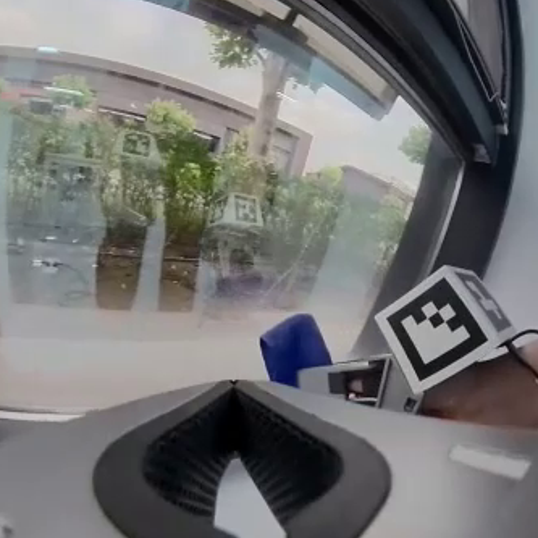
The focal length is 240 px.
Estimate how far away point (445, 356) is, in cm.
12.3
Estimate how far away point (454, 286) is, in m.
0.133
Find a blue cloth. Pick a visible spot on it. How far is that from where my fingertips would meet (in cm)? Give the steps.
Where the fingertips would meet: pixel (253, 378), depth ≈ 11.0 cm
Blue cloth: pixel (293, 346), depth ≈ 25.3 cm
Ahead = object depth − fingertip depth = 25.3 − 11.0 = 14.3 cm
Right of the fingertips ≈ 5.4 cm
Down from the fingertips ≈ 3.3 cm
Total distance = √(ahead² + right² + down²) = √(14.3² + 5.4² + 3.3²) = 15.6 cm
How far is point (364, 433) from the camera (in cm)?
5.9
